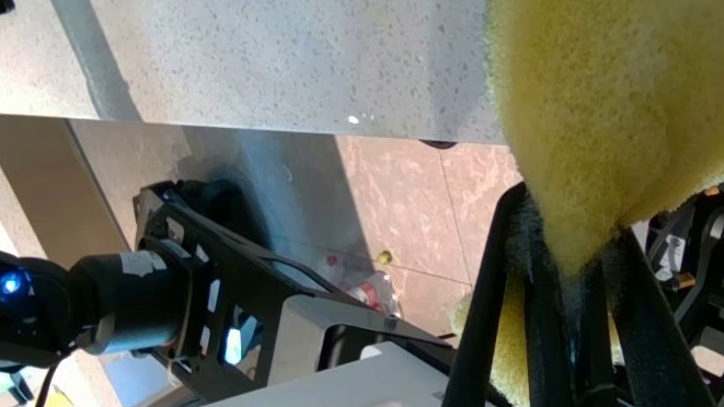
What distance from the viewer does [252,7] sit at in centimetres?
42.6

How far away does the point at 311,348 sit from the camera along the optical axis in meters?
0.555

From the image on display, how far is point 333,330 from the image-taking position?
0.545 m

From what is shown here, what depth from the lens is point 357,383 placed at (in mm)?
462

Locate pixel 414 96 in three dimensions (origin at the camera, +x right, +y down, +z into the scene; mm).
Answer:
(27, -52, 351)

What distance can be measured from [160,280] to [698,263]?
2.536 ft

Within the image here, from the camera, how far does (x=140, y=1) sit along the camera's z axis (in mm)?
526

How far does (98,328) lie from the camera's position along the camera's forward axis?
615 mm

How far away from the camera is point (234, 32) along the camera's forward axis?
0.451 meters

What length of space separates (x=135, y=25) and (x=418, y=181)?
4.281 ft

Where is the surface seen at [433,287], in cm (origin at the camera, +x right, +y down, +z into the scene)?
(19.6, 22.8, 190.4)

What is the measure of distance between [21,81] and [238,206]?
71.37 inches

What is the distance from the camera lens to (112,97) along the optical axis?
2.097 ft

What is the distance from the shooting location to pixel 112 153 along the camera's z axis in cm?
330.9

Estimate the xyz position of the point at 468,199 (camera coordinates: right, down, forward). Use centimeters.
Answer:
(25.9, -0.9, 169.0)

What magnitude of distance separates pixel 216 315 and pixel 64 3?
28.6cm

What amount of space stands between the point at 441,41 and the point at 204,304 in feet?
1.369
